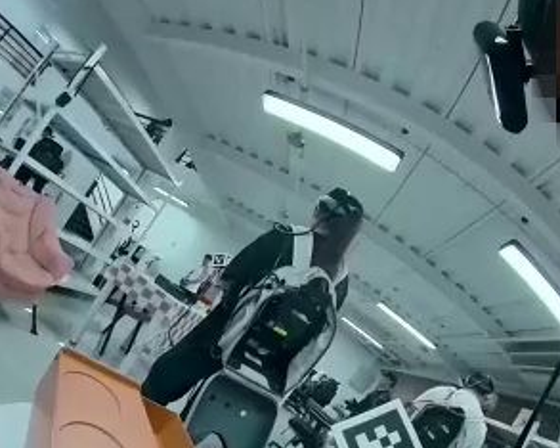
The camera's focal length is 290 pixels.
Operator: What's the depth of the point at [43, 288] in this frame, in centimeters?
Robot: ~132.1 cm
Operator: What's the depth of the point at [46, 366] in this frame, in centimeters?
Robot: ~117.6 cm
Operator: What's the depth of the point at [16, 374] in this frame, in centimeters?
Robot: ~91.2 cm
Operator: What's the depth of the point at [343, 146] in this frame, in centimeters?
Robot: ~335.1 cm
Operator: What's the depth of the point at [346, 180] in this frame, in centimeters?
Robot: ~381.8 cm
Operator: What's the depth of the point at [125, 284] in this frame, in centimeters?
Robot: ~181.9 cm
